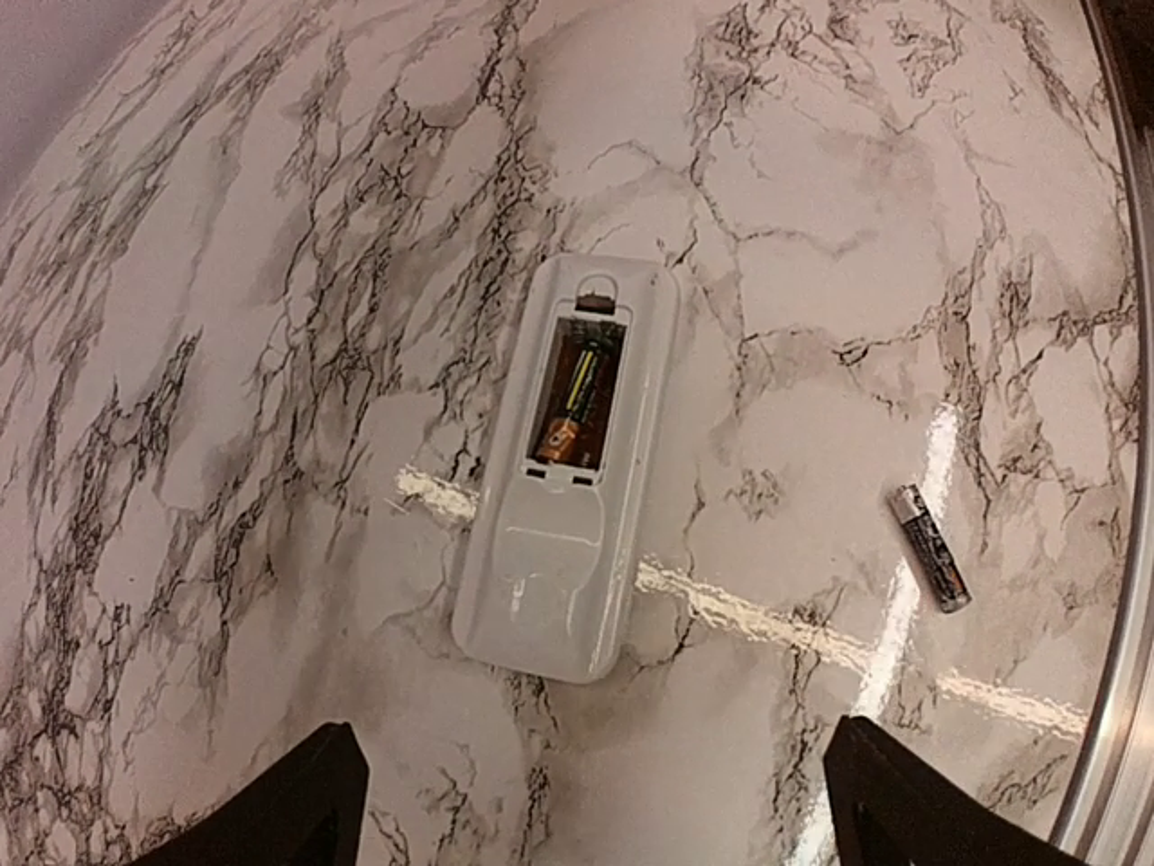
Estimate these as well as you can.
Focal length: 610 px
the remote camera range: 170 mm
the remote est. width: 48 mm
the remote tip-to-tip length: 128 mm
